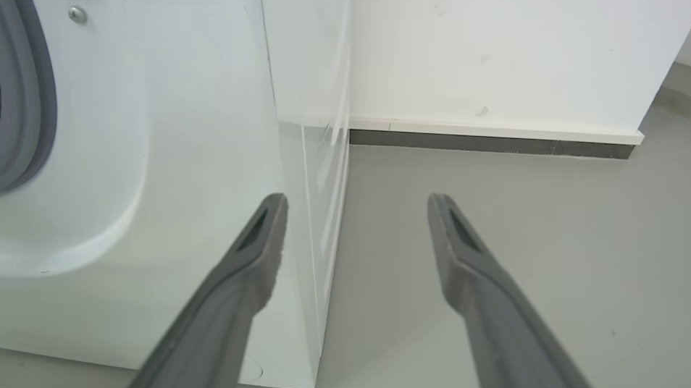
Question: Tell me the distance from the viewpoint to the surface at (571, 270). In inches, please.
Answer: 23.9 in

Question: If I'm looking through this camera, how far away is the surface at (461, 85)? In inches, please.
Answer: 30.5 in

Question: farther from camera: the surface at (123, 138) or the surface at (379, 277)?
Answer: the surface at (379, 277)

